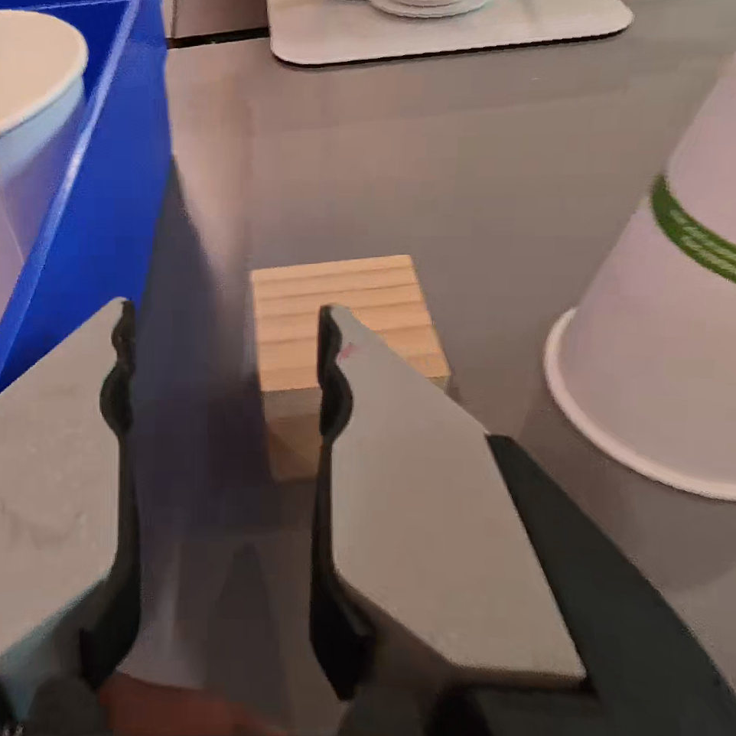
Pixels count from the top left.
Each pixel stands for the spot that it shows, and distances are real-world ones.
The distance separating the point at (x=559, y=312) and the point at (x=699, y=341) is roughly 80 mm.
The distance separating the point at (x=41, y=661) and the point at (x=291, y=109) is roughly 356 mm.
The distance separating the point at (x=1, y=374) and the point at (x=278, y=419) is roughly 81 mm.
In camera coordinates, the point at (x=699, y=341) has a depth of 187 mm.
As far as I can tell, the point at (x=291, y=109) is 364 mm from the camera.
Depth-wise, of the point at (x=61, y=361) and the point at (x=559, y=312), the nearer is the point at (x=61, y=361).
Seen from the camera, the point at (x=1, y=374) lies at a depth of 115 mm.
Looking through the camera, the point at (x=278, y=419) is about 177 mm away.
